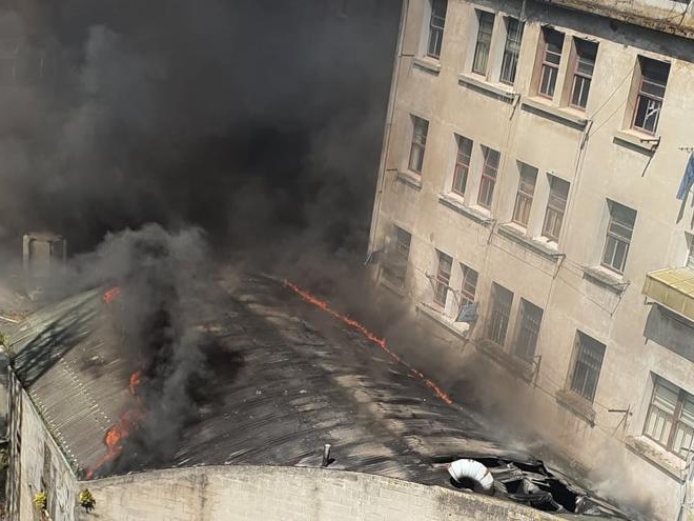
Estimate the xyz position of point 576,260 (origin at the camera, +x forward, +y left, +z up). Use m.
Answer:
(20.60, -4.23, 0.00)

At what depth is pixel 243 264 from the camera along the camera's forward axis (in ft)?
85.7

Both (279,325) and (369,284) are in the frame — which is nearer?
(279,325)

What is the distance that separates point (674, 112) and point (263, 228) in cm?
1381

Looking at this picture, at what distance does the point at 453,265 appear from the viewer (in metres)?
23.9

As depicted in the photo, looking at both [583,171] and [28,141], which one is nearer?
[583,171]

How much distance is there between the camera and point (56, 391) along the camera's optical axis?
1986 centimetres

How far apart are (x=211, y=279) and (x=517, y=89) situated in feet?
23.9

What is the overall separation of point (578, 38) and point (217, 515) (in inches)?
420

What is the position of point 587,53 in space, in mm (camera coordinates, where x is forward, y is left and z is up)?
(20428, -4389, 3785)

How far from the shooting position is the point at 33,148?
29000 millimetres

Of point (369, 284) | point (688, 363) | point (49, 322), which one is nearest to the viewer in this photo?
point (688, 363)

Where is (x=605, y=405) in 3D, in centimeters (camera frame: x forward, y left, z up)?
(2025, -467, -263)

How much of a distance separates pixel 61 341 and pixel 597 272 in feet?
33.6

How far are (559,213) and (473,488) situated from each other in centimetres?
731

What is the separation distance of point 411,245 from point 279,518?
10.4 meters

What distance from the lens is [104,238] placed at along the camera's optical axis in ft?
84.7

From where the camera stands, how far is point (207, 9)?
3192 cm

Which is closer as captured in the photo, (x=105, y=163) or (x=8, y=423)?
(x=8, y=423)

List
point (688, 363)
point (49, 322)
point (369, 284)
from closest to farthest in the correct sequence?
point (688, 363), point (49, 322), point (369, 284)

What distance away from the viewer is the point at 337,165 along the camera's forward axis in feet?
99.9

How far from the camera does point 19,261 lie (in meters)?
25.0

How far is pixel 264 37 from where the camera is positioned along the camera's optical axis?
3270 cm
